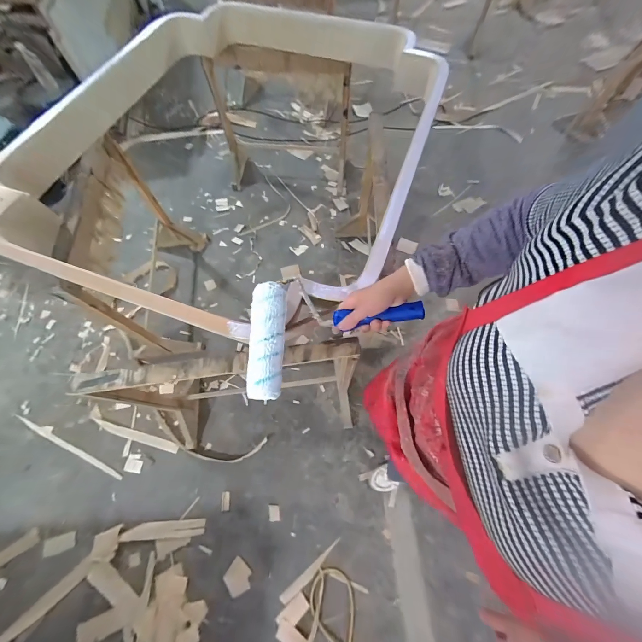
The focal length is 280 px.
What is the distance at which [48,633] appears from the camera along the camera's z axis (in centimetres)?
107.5

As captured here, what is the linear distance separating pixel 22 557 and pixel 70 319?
113.1 centimetres

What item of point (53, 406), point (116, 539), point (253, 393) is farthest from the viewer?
point (53, 406)

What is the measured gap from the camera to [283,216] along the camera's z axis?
1895 mm

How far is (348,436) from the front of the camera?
1311 mm

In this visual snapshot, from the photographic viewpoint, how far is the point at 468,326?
0.277 metres

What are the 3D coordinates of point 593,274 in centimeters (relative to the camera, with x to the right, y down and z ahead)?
(18.2, -3.1, 18.6)

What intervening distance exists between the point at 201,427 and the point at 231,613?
28.37 inches

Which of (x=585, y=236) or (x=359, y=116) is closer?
(x=585, y=236)

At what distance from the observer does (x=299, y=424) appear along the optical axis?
133.7cm

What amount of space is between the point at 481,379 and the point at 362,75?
2.849 m

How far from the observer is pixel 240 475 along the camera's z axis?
1.265 m

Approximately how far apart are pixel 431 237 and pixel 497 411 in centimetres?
180.2

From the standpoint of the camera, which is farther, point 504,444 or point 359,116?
point 359,116

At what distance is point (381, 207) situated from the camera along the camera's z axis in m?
0.955

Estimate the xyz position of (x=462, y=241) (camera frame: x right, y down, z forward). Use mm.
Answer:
(206, -116, 407)

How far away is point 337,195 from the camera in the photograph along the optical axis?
6.425 ft

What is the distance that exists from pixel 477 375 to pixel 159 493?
1470mm

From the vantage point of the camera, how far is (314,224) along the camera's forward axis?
6.075 ft

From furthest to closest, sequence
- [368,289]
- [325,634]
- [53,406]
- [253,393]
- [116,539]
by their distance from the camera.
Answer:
[53,406] → [116,539] → [325,634] → [253,393] → [368,289]

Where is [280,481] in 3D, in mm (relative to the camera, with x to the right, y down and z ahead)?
(-184, 726, 1263)

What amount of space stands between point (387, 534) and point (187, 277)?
5.525 ft

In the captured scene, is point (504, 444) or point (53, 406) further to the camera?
point (53, 406)
